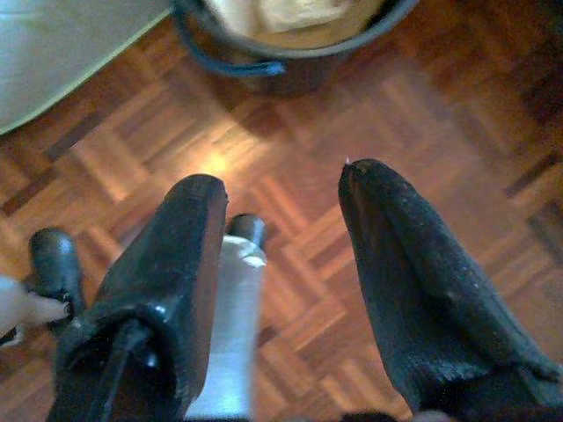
(1) How far off is the parquet floor at (x=290, y=158) from the spot at (x=411, y=204)?
1. 1030 millimetres
2. 580 millimetres
Solution: 2
(2) How far into the scene is the parquet floor at (x=290, y=158), counting from the camera?
1. 643 millimetres
2. 301 millimetres
3. 66 millimetres
4. 141 millimetres
Solution: 1
(3) Depth estimate for the spot at (x=411, y=204), please.
1. 15 millimetres
2. 70 millimetres
3. 32 millimetres
4. 7 millimetres
Solution: 2
(4) What's the depth to the spot at (x=55, y=266)?
1. 977 millimetres
2. 591 millimetres
Solution: 2
